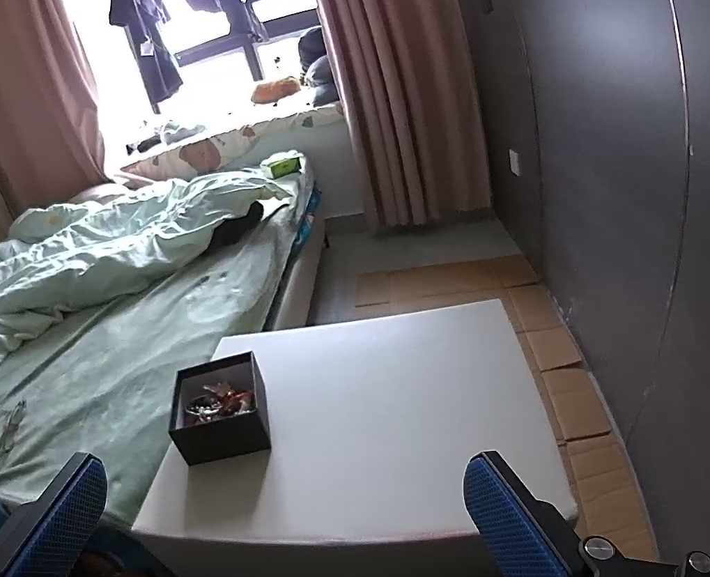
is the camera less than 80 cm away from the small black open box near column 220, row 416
yes
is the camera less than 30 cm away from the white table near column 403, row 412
no
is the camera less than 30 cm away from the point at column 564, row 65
no
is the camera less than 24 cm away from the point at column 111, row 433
no
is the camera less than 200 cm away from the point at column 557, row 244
yes
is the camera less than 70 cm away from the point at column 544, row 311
no
